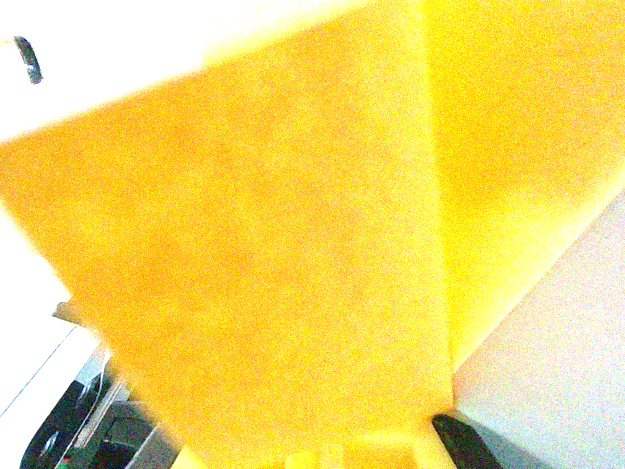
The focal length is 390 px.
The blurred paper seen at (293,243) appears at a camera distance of 54 mm.
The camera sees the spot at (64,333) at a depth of 119 mm.
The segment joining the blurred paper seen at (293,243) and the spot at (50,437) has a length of 125 mm.
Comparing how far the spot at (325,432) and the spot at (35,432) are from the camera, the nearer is the spot at (325,432).
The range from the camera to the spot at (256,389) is 62 mm.
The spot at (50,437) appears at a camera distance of 123 mm.
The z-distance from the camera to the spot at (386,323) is 65 mm.
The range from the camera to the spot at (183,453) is 54 mm.
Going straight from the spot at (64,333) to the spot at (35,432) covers 27 mm.
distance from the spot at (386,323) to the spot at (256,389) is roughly 24 mm
